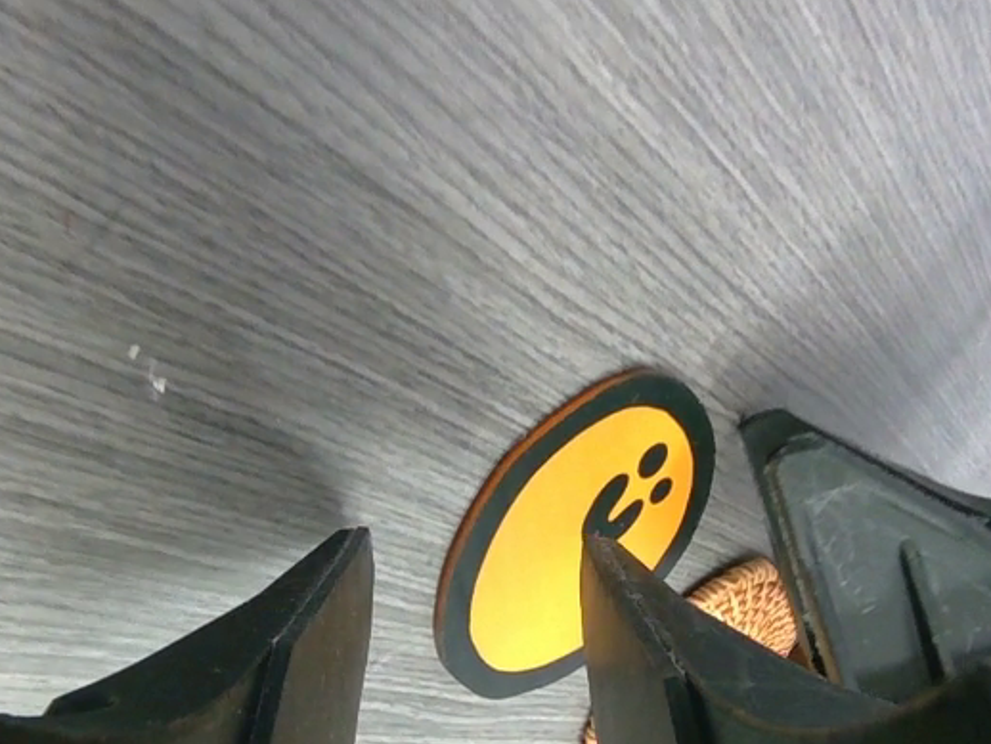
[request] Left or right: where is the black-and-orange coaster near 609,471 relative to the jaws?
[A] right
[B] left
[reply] A
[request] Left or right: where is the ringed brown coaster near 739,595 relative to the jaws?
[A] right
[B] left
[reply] A
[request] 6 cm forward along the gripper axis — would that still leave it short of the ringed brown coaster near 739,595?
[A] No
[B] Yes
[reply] A
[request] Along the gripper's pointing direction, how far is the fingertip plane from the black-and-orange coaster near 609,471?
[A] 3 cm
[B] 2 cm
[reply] A
